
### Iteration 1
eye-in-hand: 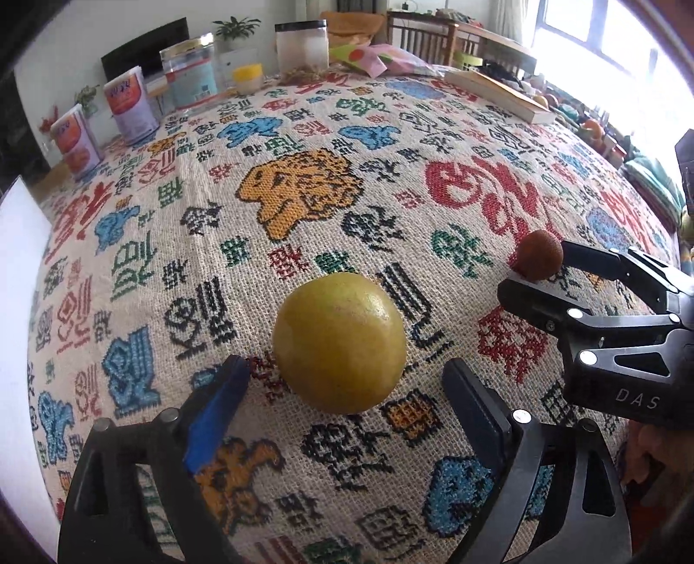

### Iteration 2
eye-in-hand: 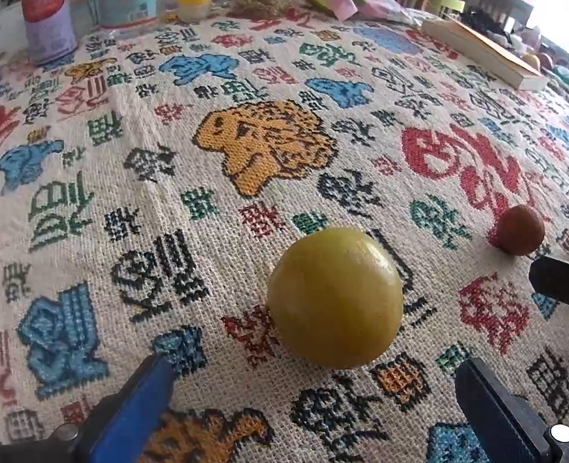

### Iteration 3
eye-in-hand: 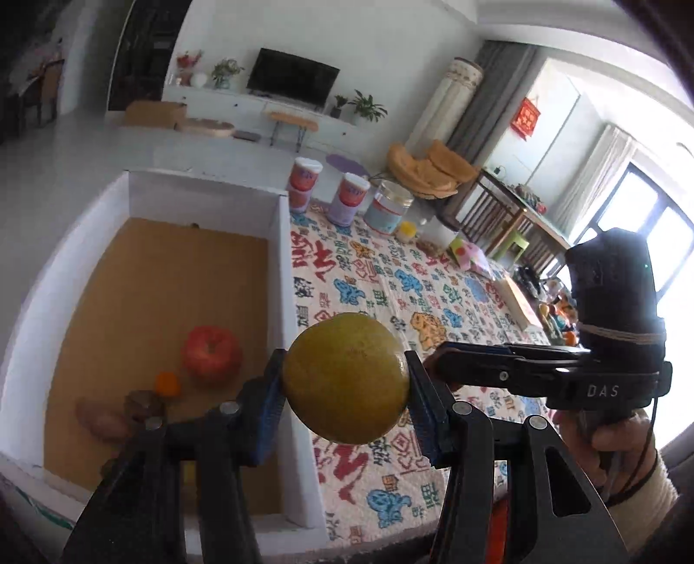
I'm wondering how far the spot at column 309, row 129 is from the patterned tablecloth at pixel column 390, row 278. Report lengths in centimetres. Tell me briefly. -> 253.6 centimeters
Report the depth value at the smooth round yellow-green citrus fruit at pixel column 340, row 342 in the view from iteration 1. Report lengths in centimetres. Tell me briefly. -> I'd estimate 8.1 centimeters.
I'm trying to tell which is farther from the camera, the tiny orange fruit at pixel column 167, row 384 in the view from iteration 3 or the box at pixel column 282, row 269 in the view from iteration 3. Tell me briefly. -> My answer is the box.
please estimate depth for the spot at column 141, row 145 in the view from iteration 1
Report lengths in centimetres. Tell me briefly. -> I'd say 26.3 centimeters.
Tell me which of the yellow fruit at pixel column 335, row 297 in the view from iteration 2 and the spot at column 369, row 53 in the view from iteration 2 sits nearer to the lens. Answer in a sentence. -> The closer one is the yellow fruit at pixel column 335, row 297 in the view from iteration 2.
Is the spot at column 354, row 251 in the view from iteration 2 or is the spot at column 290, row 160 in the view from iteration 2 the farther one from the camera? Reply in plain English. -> the spot at column 290, row 160 in the view from iteration 2
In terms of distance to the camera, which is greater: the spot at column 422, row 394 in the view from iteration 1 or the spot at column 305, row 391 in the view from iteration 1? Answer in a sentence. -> I'd go with the spot at column 422, row 394 in the view from iteration 1.
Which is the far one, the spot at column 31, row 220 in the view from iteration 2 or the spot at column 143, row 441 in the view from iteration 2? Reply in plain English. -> The spot at column 31, row 220 in the view from iteration 2, I'd say.
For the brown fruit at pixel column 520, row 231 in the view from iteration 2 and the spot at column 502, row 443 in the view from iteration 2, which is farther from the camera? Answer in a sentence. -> The brown fruit at pixel column 520, row 231 in the view from iteration 2 is the more distant one.
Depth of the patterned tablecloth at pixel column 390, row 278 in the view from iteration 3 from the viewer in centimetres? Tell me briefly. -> It's about 58.3 centimeters away.
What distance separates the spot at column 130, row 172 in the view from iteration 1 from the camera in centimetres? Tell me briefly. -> Its depth is about 22.5 centimeters.
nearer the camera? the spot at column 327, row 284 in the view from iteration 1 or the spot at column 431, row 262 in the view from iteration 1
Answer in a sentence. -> I'd say the spot at column 327, row 284 in the view from iteration 1.
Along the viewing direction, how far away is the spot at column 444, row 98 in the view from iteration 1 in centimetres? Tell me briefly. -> Around 31.6 centimeters.
